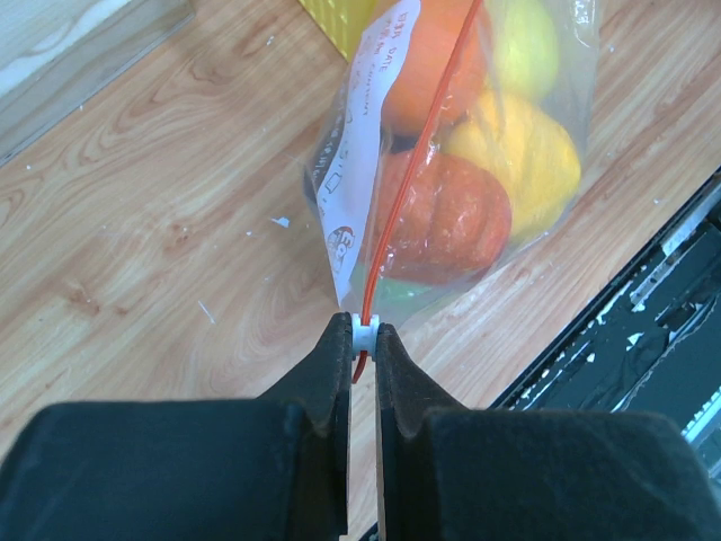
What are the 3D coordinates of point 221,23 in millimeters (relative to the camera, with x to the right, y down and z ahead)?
(-126, -216, 375)

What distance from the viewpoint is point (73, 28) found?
311 millimetres

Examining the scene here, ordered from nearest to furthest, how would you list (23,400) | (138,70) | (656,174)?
(23,400) → (138,70) → (656,174)

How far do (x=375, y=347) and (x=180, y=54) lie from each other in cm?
36.5

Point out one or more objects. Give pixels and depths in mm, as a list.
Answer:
- zipper (365, 334): 132 mm

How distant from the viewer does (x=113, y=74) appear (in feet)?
1.174

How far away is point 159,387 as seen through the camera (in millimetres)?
340

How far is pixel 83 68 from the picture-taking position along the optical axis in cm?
33.3

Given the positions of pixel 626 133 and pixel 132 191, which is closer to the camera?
pixel 132 191

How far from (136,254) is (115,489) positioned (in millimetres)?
361

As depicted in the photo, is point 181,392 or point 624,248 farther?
point 624,248

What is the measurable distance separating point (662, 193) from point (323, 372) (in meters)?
0.414

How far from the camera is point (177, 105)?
36.4 centimetres

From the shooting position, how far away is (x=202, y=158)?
14.22 inches

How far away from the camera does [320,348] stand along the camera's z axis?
0.111 metres

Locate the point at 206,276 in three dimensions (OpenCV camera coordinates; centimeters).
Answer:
(-12.9, 0.2, 35.1)

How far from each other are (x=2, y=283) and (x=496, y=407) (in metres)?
0.403

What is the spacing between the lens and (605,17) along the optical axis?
0.404 meters
